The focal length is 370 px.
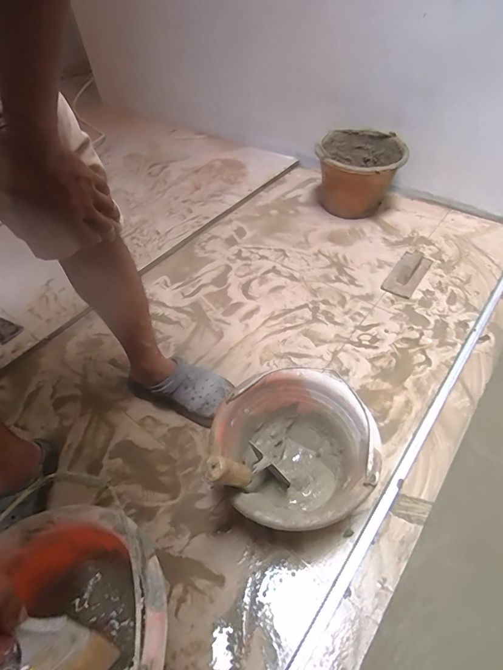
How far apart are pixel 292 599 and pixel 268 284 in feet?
2.371

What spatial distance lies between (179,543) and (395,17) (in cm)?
141.5

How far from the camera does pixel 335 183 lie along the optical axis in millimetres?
1258

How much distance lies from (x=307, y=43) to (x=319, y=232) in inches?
27.44

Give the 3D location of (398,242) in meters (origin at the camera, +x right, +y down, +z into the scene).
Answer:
(0.450, -0.284, 1.142)

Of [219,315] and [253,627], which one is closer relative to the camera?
[253,627]

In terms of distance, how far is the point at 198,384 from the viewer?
0.774 m

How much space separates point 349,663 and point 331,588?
8.9cm

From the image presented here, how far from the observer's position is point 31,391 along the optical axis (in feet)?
2.754

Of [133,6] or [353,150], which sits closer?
[353,150]

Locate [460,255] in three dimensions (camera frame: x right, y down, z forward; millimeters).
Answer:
(618, -235, 1102)

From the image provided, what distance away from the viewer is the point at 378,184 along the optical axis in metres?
1.180

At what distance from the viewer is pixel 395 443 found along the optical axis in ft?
2.414

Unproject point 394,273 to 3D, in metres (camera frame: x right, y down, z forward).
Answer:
(0.396, -0.171, 1.031)

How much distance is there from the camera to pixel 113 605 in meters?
0.519

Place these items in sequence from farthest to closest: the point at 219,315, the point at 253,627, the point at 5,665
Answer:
the point at 219,315, the point at 253,627, the point at 5,665

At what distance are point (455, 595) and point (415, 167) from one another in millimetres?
1196

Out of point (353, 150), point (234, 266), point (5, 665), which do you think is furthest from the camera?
point (353, 150)

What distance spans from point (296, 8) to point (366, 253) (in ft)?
2.965

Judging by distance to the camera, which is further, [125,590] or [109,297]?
[109,297]

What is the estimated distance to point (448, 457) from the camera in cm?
69.8

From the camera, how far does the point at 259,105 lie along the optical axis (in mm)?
1502

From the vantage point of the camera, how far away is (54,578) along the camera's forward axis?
0.523 metres
